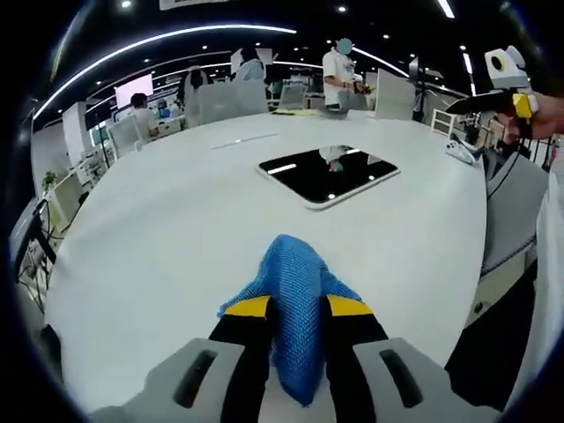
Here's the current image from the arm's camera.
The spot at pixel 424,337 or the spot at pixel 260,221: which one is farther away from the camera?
spot at pixel 260,221

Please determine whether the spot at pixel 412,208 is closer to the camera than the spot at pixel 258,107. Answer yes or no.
Yes.

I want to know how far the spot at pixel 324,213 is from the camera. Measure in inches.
8.4

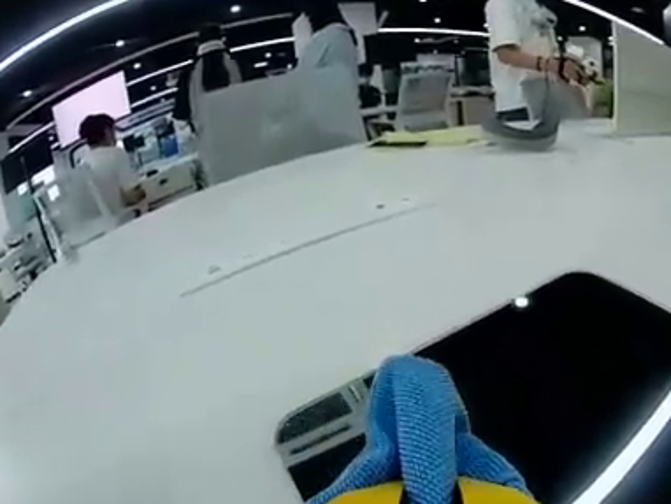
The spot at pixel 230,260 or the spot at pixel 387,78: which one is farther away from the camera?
spot at pixel 387,78

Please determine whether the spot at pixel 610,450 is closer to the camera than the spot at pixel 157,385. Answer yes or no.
Yes.

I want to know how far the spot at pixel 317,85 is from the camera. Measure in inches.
40.7

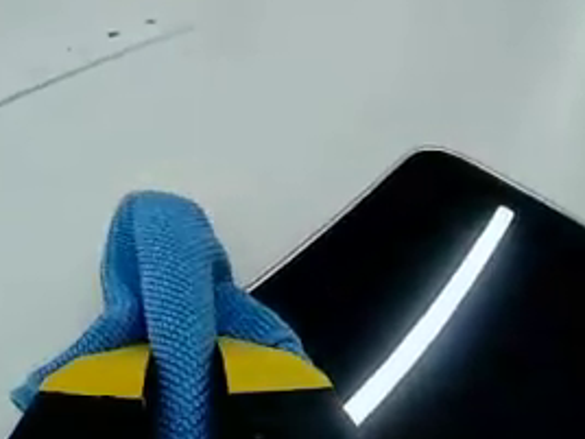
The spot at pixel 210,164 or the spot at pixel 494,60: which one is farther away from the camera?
spot at pixel 494,60

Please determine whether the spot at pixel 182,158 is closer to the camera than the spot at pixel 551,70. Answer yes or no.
Yes.

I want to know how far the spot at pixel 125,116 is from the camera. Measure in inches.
9.2

